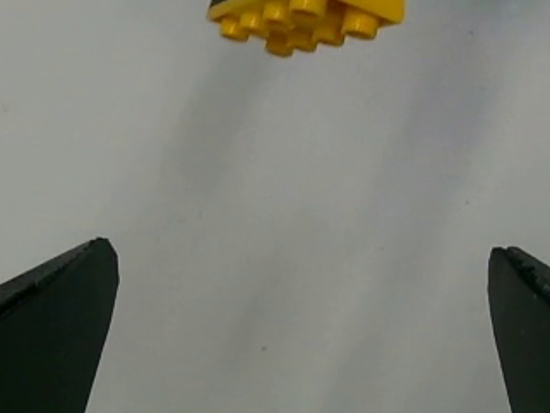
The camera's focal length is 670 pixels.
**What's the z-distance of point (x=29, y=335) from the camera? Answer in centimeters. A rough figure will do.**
About 11 cm.

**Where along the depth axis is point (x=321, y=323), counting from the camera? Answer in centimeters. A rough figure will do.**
It's roughly 46 cm from the lens.

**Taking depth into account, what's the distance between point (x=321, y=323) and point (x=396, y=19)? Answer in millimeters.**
Just about 317 mm.

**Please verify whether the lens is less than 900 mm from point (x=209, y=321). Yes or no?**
Yes.

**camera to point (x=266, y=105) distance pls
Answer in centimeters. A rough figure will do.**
Around 53 cm.

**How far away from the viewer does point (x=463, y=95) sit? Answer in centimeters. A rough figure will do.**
That's 54 cm.

